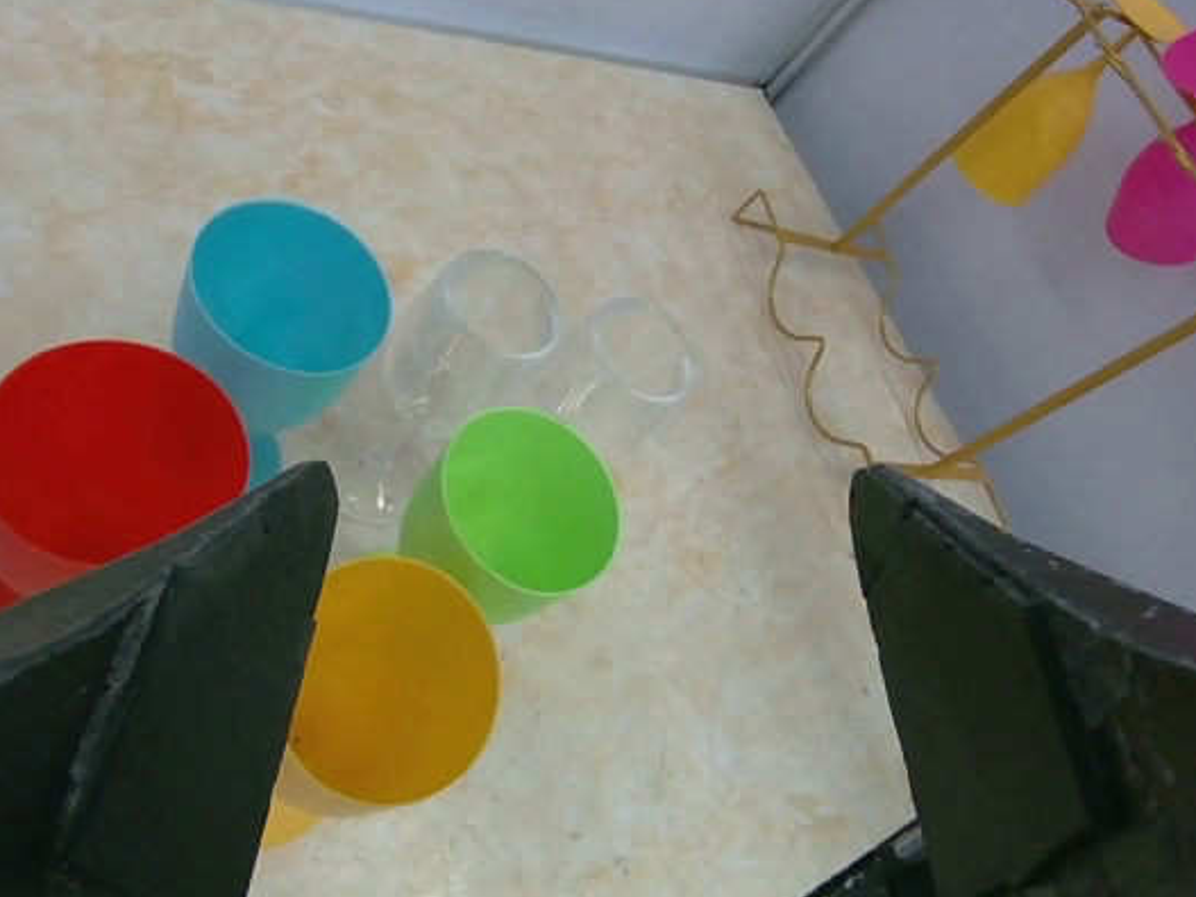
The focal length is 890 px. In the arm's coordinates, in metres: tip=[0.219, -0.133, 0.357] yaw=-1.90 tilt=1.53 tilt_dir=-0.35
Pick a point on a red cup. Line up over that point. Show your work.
Red cup: at (110, 443)
Going straight down, the gripper lands at: (218, 830)
Offset right in the picture ≈ -0.088 m
Offset up in the picture ≈ 0.106 m
Picture right, in the arm's axes = (cos(yaw), sin(yaw)) = (cos(-1.90), sin(-1.90)) = (-0.323, -0.946)
Picture up, in the arm's axes = (-sin(yaw), cos(yaw)) = (0.946, -0.323)
Move = offset right × picture right + offset up × picture up = -0.088 × (-0.323, -0.946) + 0.106 × (0.946, -0.323) = (0.129, 0.049) m
Goal = tip + move = (0.219, -0.133) + (0.129, 0.049) = (0.348, -0.084) m
Length of the move = √(0.129² + 0.049²) = 0.138 m
Lined up before moving (within 0.02 m)? 0.138 ≥ 0.02, so no
